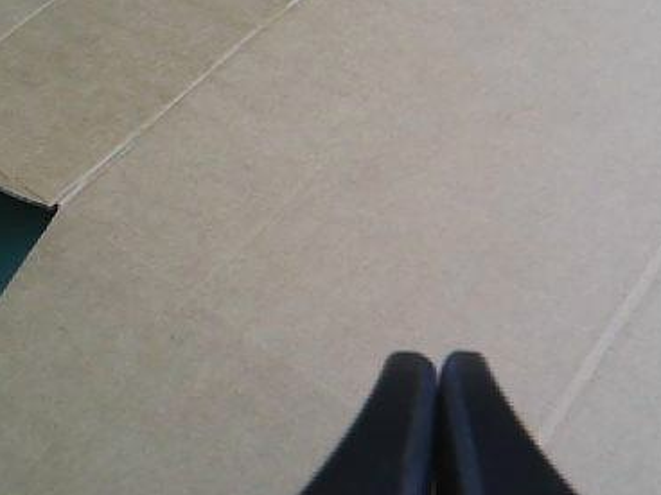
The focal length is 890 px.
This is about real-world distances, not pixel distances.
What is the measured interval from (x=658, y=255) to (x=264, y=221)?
0.443 feet

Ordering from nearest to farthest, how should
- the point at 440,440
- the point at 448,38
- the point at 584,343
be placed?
the point at 440,440 → the point at 584,343 → the point at 448,38

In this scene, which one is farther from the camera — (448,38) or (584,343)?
(448,38)

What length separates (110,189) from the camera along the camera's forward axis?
33.7 centimetres

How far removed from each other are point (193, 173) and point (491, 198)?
111 millimetres

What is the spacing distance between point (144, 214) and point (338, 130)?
0.251 feet

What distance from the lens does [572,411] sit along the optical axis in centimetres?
26.1

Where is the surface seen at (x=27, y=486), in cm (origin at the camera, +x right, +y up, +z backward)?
(-8.8, -7.0, -28.0)

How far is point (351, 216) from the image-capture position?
0.312 meters

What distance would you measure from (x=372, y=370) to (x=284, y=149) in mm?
97

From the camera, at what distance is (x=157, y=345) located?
11.74 inches

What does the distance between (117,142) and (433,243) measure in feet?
0.431

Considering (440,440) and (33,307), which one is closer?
(440,440)

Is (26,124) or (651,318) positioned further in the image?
(26,124)

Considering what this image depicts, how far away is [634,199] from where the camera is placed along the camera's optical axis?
29.6 centimetres

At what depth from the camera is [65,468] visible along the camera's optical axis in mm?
281

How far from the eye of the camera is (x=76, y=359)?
30.0cm

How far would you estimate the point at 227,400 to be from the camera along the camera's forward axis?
0.284 m

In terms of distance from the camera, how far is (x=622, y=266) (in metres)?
0.283

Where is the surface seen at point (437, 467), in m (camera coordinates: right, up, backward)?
(0.012, -0.024, -0.100)

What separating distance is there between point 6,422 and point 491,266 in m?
0.159

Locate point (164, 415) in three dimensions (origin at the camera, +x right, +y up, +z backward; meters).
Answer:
(-0.050, -0.051, -0.285)

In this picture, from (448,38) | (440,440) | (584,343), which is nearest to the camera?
(440,440)
